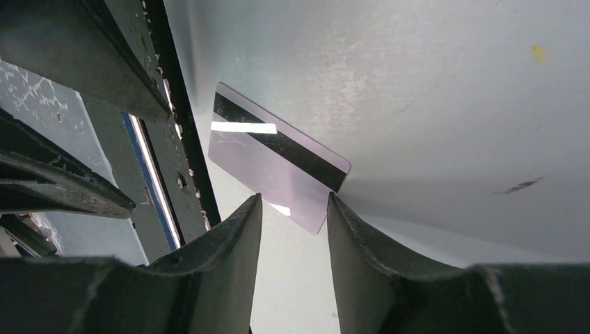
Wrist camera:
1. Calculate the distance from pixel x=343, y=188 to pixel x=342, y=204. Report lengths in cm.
2.1
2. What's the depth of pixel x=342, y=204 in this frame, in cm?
12.5
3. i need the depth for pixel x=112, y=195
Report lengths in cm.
12.5
